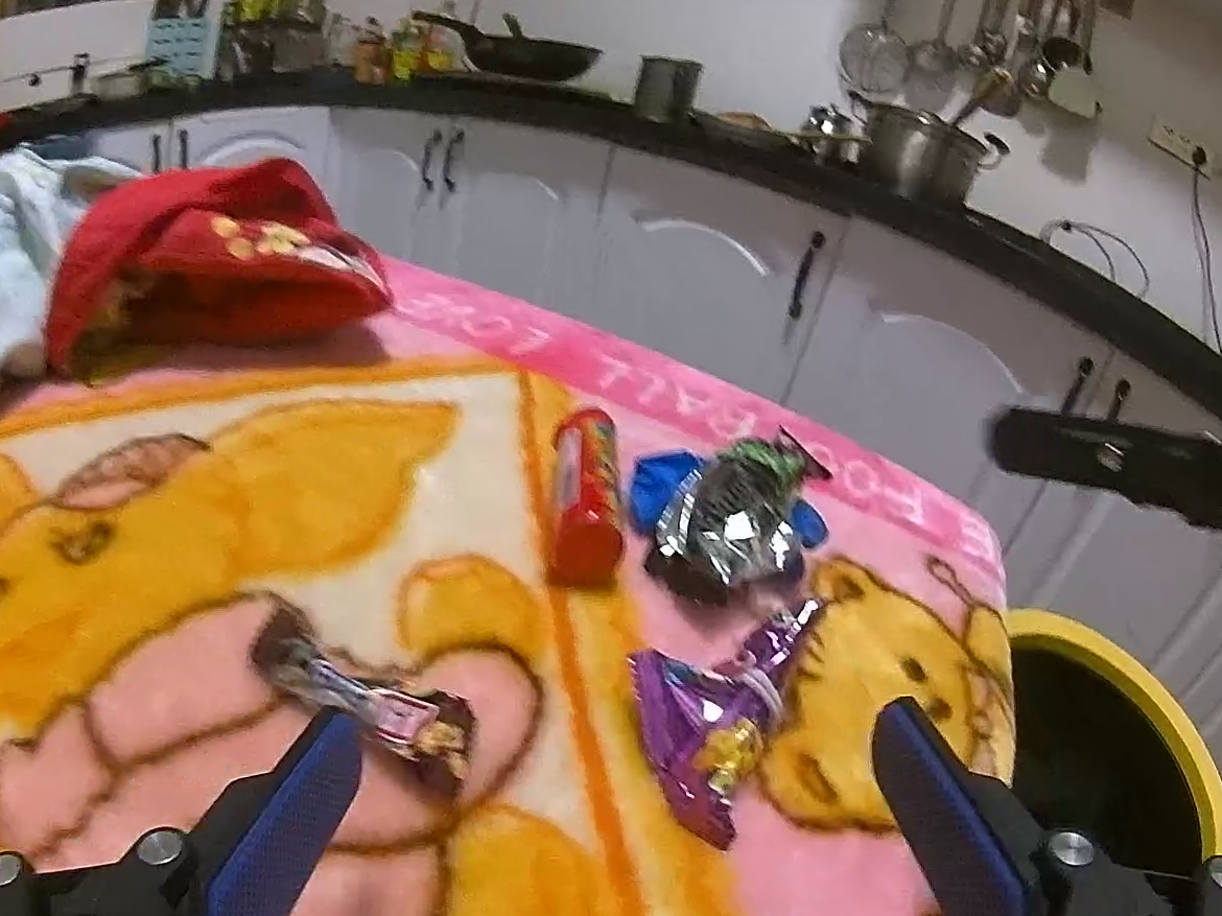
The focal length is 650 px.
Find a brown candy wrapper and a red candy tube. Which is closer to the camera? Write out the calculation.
Brown candy wrapper: pixel (370, 704), depth ≈ 16.9 cm
Red candy tube: pixel (584, 493), depth ≈ 24.3 cm
Compare the depths: 16.9 < 24.3
Closer to the camera: brown candy wrapper
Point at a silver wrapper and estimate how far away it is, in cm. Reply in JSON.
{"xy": [730, 514], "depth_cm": 24.6}
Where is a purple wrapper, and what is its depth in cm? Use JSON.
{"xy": [714, 735], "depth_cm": 17.9}
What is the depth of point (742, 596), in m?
0.267
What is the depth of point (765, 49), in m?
1.102
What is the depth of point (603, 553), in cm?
24.1
